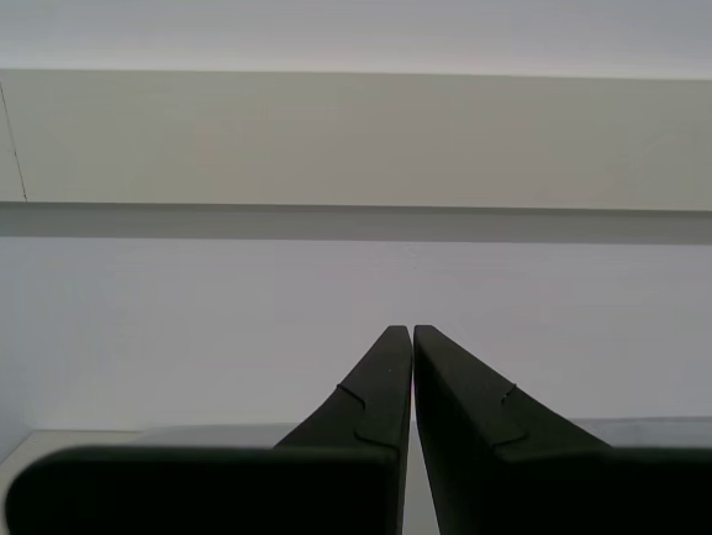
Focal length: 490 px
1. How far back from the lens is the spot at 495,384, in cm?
approx. 7.4 cm
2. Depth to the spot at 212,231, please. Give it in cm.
approx. 52.1 cm
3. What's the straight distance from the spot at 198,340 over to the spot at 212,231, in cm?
approx. 13.3 cm
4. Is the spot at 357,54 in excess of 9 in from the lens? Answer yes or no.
yes
